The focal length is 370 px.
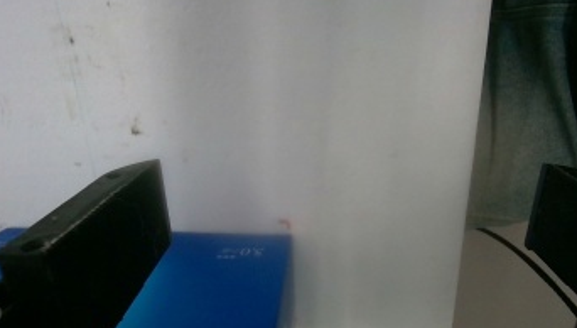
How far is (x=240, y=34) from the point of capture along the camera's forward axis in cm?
25.6

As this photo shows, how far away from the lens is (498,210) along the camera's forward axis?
37.8cm

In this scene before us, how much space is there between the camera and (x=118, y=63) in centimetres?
27.1

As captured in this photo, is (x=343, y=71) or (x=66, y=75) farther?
(x=66, y=75)

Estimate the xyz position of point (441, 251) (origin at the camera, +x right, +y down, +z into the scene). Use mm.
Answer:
(126, 71, 294)

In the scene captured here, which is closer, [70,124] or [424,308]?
[70,124]

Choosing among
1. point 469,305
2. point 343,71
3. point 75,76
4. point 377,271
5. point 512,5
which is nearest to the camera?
point 343,71

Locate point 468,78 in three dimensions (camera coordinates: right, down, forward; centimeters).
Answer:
(12.7, -6.0, 24.9)

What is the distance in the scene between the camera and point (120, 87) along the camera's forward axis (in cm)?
27.6

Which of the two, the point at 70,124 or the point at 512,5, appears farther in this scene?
the point at 512,5

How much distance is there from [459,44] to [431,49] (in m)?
0.020

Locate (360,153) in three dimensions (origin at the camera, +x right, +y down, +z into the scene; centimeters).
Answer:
(5.4, -0.8, 27.4)

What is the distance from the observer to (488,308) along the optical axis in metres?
1.037

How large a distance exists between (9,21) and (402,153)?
29.8cm

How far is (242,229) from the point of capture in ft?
0.994

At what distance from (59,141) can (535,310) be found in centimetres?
124.3

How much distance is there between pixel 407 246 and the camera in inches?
11.60

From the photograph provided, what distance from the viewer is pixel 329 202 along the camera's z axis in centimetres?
28.9

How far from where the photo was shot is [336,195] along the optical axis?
286mm

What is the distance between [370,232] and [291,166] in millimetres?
84

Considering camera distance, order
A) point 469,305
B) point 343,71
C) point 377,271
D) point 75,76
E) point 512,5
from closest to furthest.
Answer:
1. point 343,71
2. point 75,76
3. point 377,271
4. point 512,5
5. point 469,305

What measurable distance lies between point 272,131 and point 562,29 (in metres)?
0.284

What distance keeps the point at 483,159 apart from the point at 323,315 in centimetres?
22.2
